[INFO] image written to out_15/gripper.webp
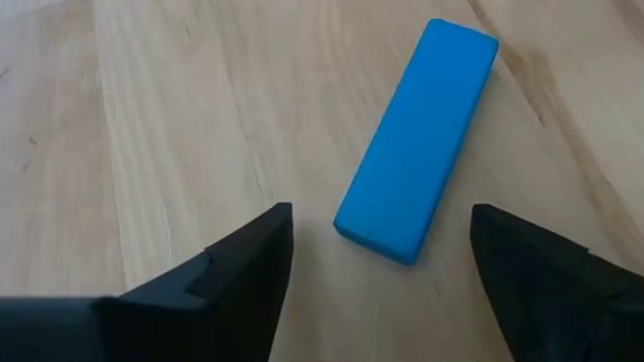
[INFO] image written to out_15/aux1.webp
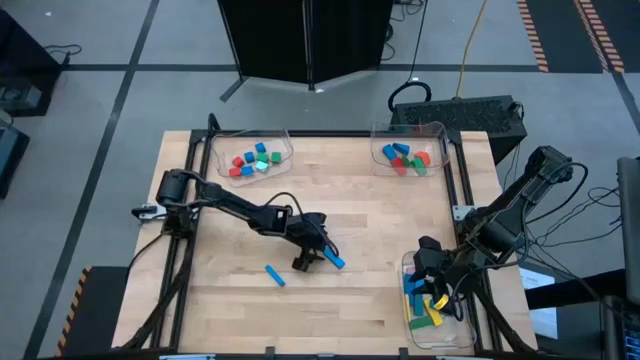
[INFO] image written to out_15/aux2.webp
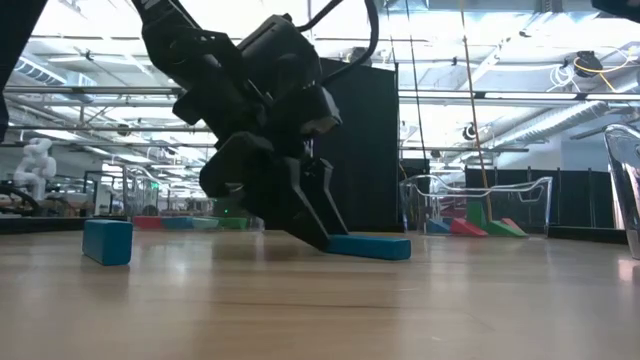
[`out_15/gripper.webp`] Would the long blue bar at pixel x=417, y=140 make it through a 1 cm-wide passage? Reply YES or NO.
NO
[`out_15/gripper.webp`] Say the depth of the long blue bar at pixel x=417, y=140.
Estimated at 11.0 cm.
